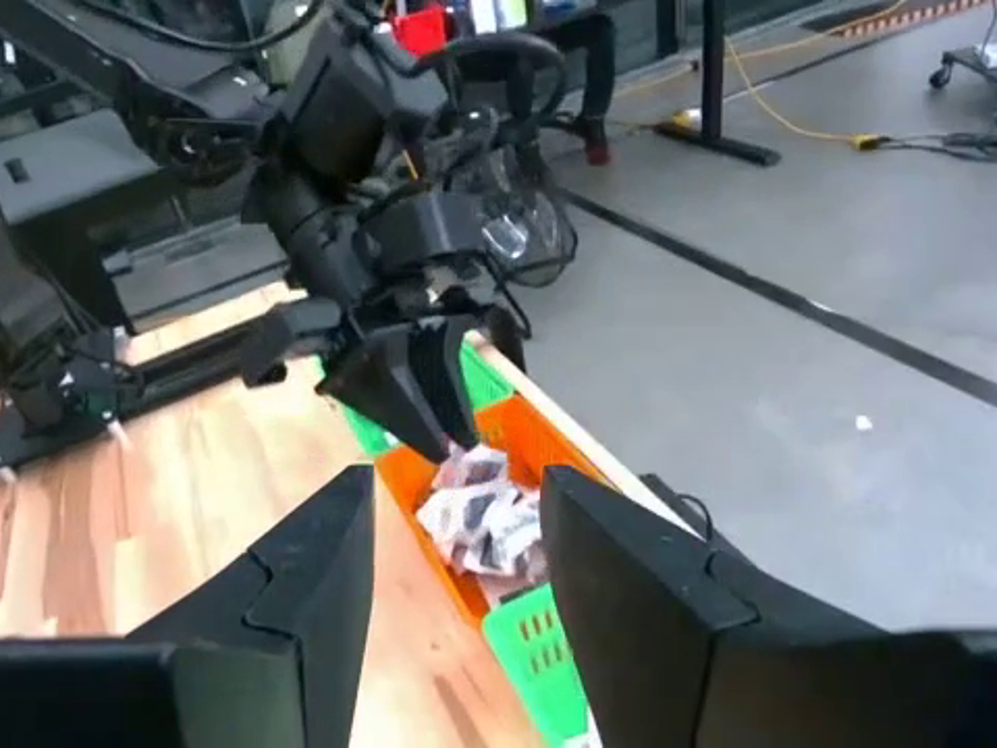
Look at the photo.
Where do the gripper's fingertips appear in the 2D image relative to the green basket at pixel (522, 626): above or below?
In the 2D image, the gripper's fingertips are above the green basket at pixel (522, 626).

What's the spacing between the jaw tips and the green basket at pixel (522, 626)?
10.2 in in a straight line.

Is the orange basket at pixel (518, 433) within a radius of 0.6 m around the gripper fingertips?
Yes.

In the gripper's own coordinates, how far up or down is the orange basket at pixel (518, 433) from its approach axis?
You'd move 5.9 in down.

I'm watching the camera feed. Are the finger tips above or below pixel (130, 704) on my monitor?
In the frame, the finger tips are above pixel (130, 704).

